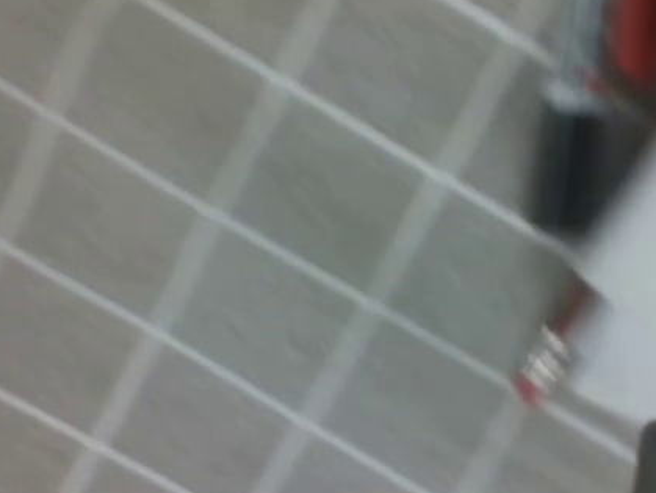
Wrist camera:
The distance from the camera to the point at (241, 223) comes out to 10.2 in.
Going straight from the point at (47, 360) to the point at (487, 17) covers 6.0 in.
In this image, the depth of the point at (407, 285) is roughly 10.2 in.
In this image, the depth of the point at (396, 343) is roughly 10.3 in.
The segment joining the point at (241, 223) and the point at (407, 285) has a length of 1.9 in.
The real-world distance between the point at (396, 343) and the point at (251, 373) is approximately 1.7 in.
